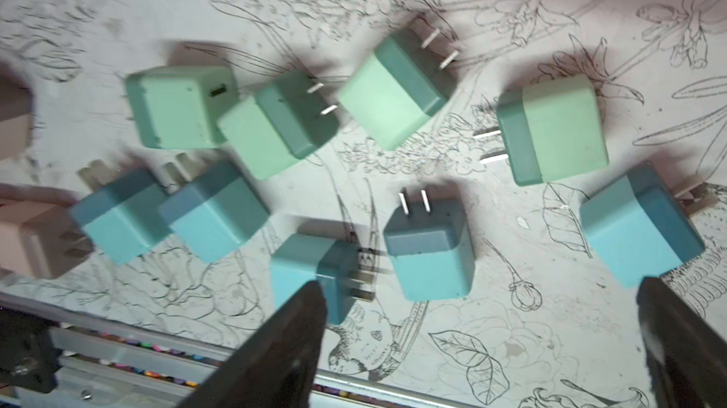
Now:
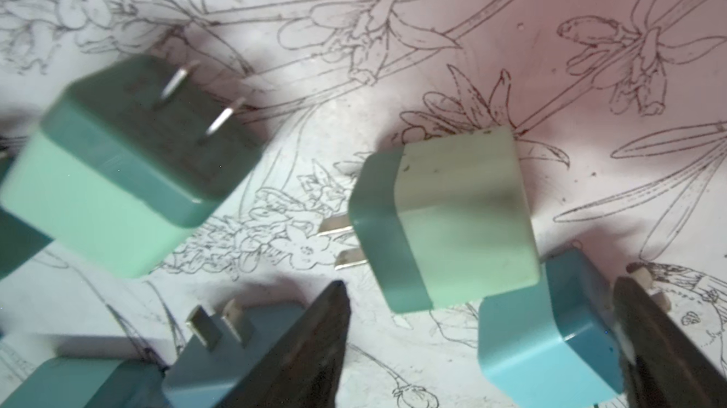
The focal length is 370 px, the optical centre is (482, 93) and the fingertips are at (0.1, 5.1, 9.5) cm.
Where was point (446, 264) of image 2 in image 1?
[551, 148]
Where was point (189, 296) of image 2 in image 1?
[388, 191]
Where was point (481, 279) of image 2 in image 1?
[572, 160]
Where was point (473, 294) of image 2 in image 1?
[567, 171]
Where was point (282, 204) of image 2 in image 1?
[458, 125]
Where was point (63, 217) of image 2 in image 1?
[366, 108]
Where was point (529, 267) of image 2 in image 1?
[601, 152]
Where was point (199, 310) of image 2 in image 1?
[404, 190]
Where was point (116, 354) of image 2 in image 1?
[333, 235]
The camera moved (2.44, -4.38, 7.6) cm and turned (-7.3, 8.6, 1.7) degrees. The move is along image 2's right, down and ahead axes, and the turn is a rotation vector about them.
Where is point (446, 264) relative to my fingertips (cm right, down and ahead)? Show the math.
Same point in image 1: (551, 148)
Lens distortion: small
Corrected for the turn = (551, 148) rotated by (7.3, -8.6, -1.7) degrees = (495, 99)
Disparity in y = 99 - 264 = -165 px
Pixels from centre = 99 - 93 = 6 px
Depth = (focal length · move down - pixels from centre · move ahead) / disparity = (370 · (-4.38) - 6 · 7.6) / (-165) = (-1620.6 - 45.6) / (-165) = -1666.2 / (-165) = 10.1 cm
Right of the camera ≈ -1.0 cm
Down from the camera ≈ 4.4 cm
Offset = (right, down, depth) - fingertips = (-1.0, 4.4, 10.1) - (0.1, 5.1, 9.5) = (-1.1, -0.7, 0.6) cm
Would the fingertips close on that exact spot? maybe
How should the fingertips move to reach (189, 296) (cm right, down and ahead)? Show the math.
Same point in image 1: (388, 191)
Lens distortion: small
Corrected for the turn = (388, 191) rotated by (7.3, -8.6, -1.7) degrees = (332, 149)
Disparity in y = 149 - 296 = -147 px
Pixels from centre = 149 - 93 = 56 px
Depth = (focal length · move down - pixels from centre · move ahead) / disparity = (370 · (-4.38) - 56 · 7.6) / (-147) = (-1620.6 - 425.6) / (-147) = -2046.2 / (-147) = 13.9 cm
Right of the camera ≈ -11.0 cm
Down from the camera ≈ 7.2 cm
Offset = (right, down, depth) - fingertips = (-11.0, 7.2, 13.9) - (0.1, 5.1, 9.5) = (-11.1, 2.1, 4.4) cm
Would the fingertips close on that exact spot? no
